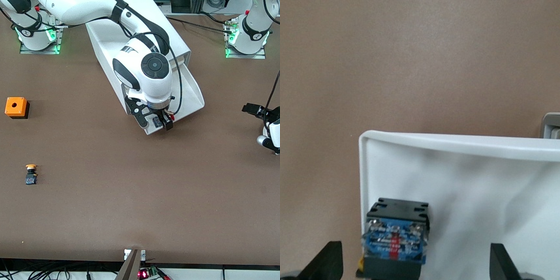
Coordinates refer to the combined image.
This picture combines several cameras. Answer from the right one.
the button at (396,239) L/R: left
